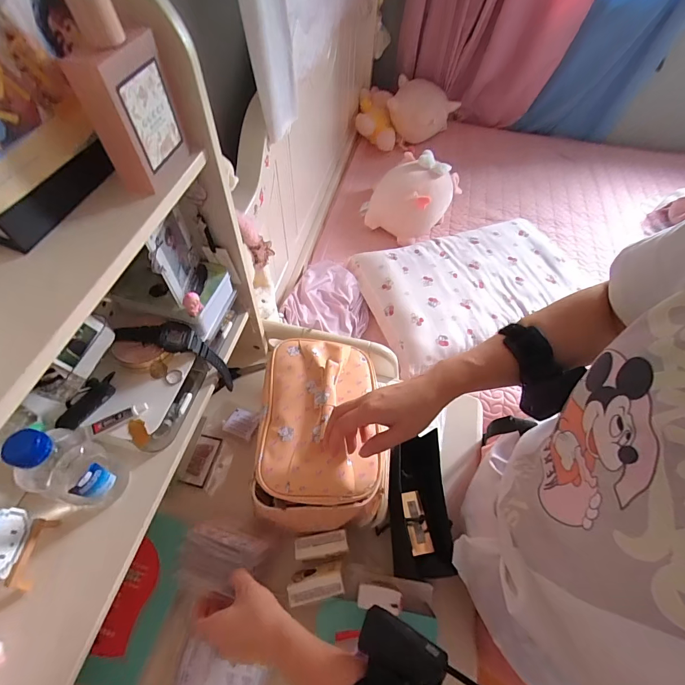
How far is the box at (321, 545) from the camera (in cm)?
50.7
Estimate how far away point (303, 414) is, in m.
0.442
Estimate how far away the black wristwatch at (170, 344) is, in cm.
48.7
